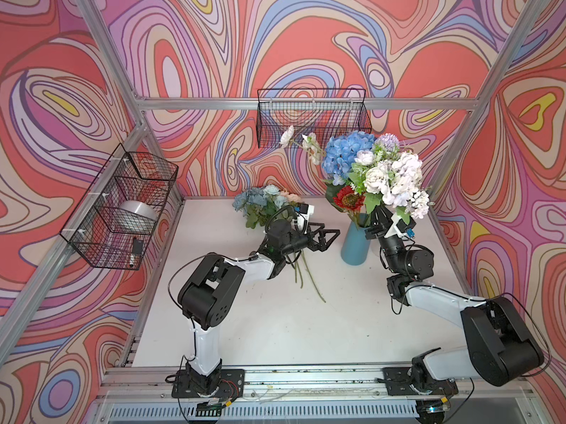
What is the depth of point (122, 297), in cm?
85.4
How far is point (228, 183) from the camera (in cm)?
122.0
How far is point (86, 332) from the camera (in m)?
0.704
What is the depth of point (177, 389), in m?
0.729
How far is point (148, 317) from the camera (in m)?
0.875
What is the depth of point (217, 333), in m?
0.596
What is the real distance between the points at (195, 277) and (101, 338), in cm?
47.0
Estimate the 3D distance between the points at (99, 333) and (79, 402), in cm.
16.4
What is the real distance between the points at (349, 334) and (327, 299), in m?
0.130
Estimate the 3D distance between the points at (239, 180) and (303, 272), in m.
0.531
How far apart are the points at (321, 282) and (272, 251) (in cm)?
28.2
